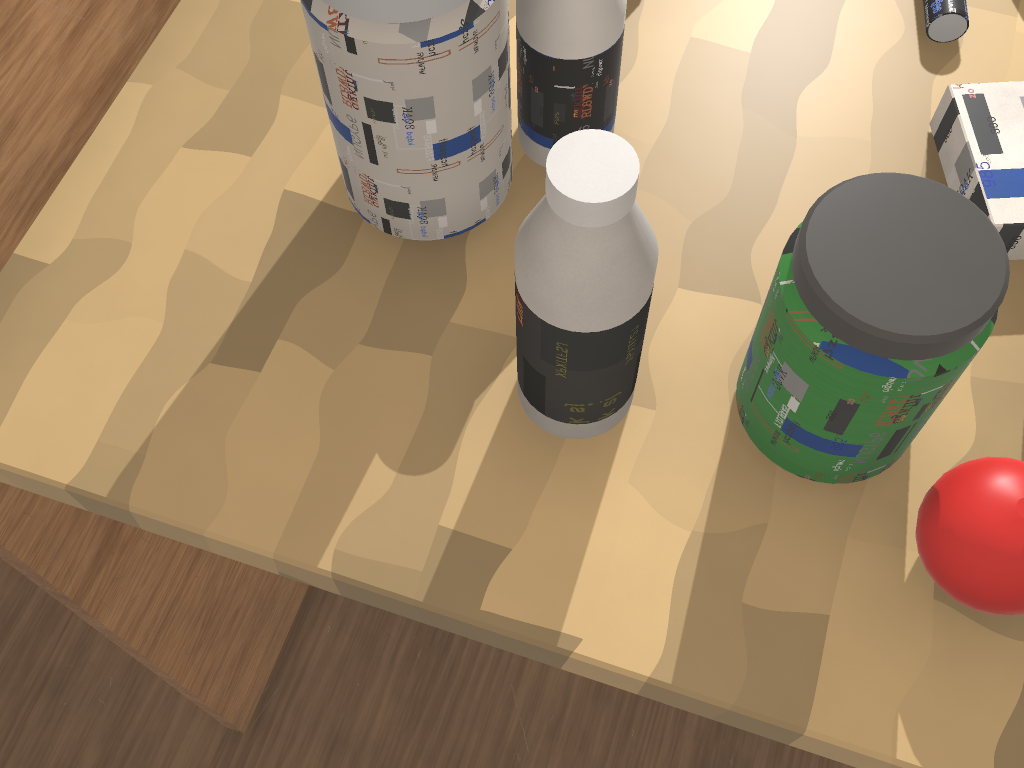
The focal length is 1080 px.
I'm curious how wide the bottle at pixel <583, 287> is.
~5 cm

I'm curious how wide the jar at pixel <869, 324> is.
~7 cm

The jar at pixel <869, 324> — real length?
~13 cm

